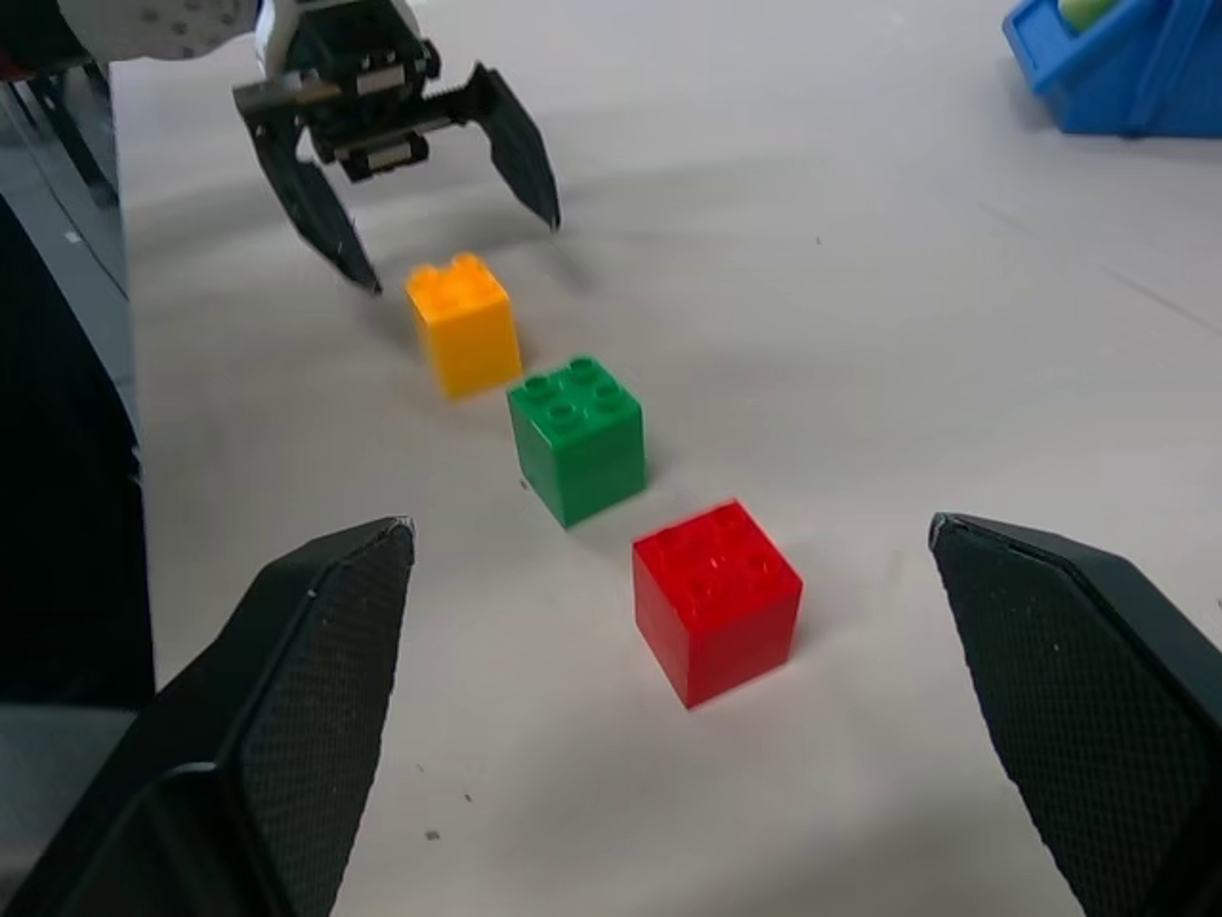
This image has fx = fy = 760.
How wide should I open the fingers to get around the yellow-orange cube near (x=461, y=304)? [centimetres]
approx. 3.4 centimetres
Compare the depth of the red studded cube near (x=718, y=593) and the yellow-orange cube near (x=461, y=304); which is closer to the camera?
the red studded cube
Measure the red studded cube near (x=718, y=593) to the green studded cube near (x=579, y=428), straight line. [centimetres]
approx. 6.8 centimetres
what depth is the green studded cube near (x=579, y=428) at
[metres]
approx. 0.222 metres
